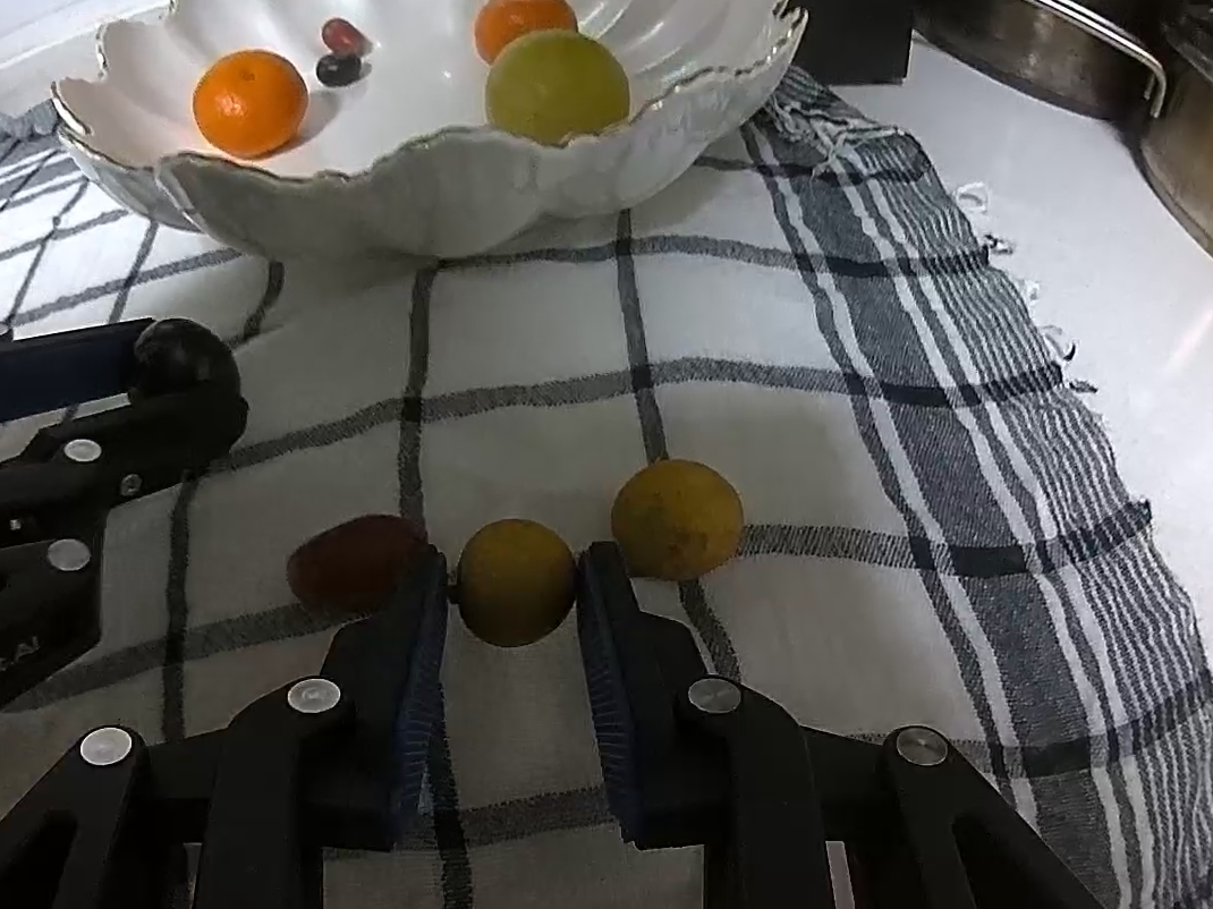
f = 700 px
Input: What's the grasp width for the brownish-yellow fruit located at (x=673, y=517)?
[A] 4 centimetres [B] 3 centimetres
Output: B
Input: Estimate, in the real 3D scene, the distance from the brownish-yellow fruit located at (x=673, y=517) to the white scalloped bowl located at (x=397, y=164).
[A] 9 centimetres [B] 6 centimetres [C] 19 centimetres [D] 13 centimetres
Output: A
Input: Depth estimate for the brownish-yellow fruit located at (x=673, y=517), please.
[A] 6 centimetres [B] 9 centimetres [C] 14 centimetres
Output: C
